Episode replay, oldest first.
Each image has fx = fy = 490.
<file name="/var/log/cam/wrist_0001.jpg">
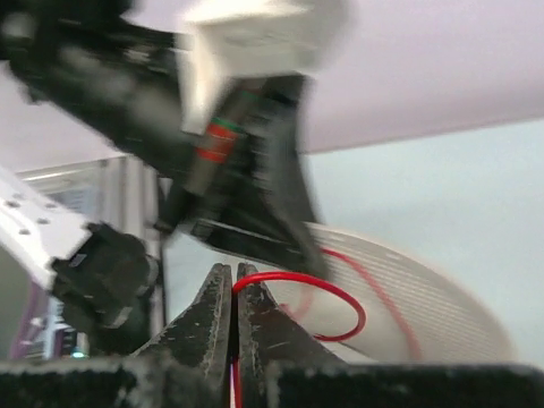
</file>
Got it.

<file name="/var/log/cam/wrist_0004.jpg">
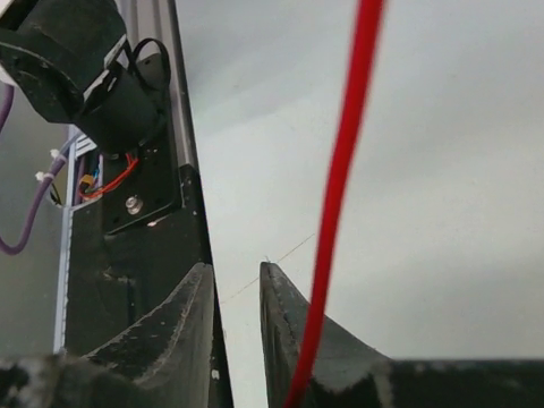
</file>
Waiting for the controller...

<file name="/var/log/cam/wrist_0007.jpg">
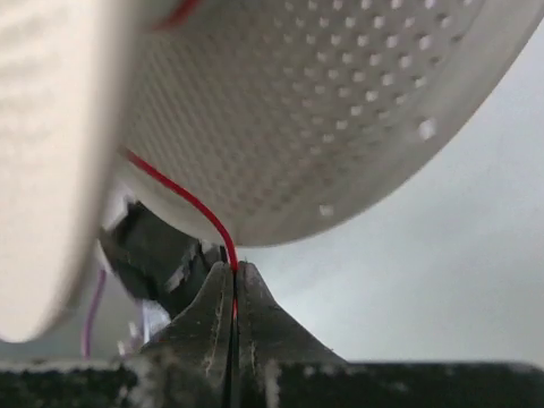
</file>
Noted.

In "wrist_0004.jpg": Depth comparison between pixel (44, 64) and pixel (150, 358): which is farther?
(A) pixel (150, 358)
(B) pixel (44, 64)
B
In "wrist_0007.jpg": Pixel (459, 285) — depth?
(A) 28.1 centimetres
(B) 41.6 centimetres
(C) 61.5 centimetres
B
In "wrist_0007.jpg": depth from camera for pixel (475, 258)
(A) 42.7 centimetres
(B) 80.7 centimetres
A
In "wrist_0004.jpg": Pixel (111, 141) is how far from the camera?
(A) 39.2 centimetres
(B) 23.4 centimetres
A
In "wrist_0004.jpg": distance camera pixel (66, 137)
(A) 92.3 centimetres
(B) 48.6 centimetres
B
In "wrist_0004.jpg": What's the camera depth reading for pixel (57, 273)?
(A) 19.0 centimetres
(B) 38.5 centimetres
B
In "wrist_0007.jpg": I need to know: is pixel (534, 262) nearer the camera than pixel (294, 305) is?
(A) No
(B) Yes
B
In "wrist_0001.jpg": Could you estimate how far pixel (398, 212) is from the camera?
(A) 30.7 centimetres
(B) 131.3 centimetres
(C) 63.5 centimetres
C
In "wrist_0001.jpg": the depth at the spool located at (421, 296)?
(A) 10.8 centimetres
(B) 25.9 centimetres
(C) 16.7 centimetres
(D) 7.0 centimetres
B
